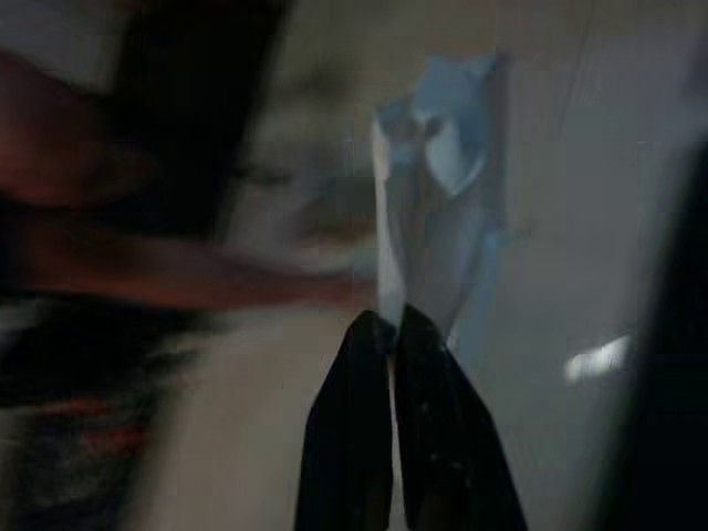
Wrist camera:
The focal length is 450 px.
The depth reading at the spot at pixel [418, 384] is 0.076 m.
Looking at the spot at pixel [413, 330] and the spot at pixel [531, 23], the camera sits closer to the spot at pixel [413, 330].
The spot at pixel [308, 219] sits 1.162 m from the camera.
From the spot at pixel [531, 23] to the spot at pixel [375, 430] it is 0.960 m.
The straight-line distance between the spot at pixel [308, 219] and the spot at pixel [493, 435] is 1.110 m.
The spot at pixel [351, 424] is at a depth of 0.072 m.
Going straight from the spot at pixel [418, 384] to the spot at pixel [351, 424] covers 0.013 m.
